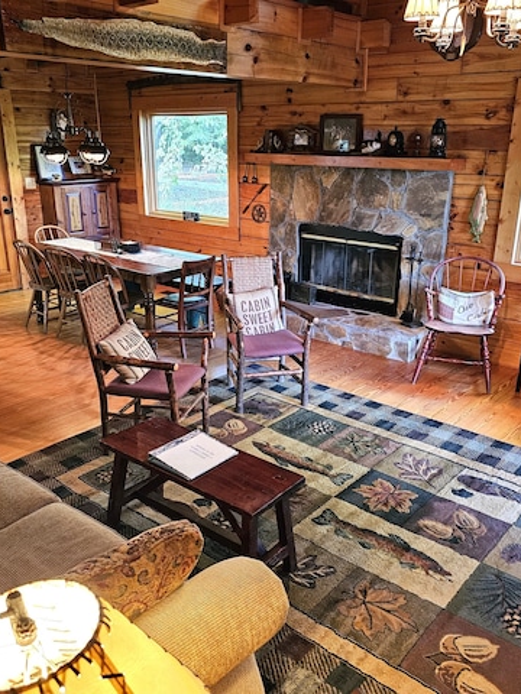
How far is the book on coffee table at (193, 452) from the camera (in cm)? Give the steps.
Edges: (148, 455), (238, 451)
True size ~ 35.5 cm
Apparent size = sqrt((238 - 148)**2 + (455 - 451)**2) = 90 px
Focal length ~ 600 px
Distance = focal length * true size / apparent size = 600 * 35.5 / 90 = 236.7 cm
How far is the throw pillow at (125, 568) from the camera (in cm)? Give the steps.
Edges: (81, 584), (197, 526)
True size ~ 28.7 cm
Apparent size = sqrt((197 - 81)**2 + (584 - 526)**2) = 130 px
Distance = focal length * true size / apparent size = 600 * 28.7 / 130 = 132.5 cm
